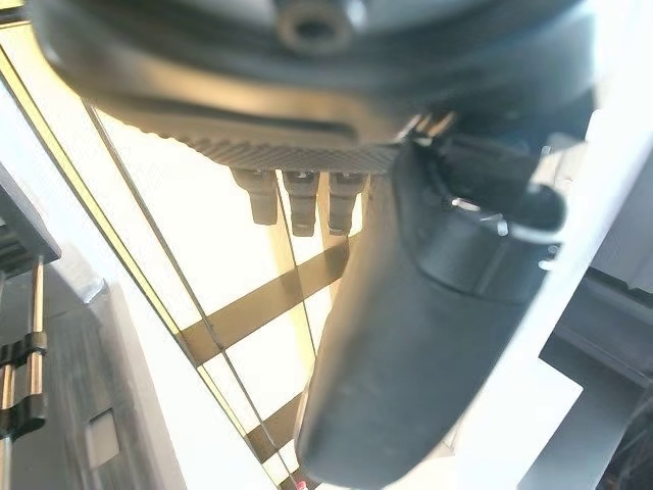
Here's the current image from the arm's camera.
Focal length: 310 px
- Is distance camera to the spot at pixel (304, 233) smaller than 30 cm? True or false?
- True
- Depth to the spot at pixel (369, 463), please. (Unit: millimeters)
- 85 mm
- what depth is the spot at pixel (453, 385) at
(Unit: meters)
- 0.066 m
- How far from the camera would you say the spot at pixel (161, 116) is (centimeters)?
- 5.5 cm
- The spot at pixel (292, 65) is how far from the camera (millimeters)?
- 47 mm
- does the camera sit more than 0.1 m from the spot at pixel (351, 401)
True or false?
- False
